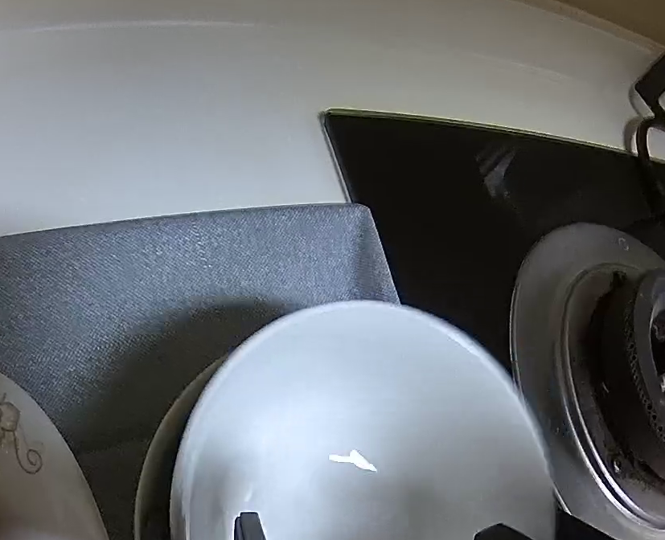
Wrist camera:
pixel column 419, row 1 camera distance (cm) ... 36
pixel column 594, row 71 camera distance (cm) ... 44
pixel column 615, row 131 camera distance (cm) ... 43
